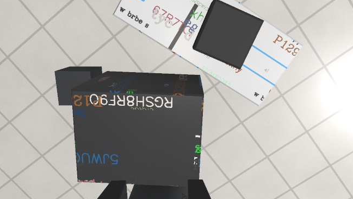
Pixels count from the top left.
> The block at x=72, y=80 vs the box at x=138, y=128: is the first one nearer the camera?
no
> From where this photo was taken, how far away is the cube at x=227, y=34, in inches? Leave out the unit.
4.8
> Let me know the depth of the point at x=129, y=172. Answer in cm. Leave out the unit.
13.6
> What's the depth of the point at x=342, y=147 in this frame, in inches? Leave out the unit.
7.4
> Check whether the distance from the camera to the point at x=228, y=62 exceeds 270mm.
no
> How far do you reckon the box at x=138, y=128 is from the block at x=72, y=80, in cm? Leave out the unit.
6.1
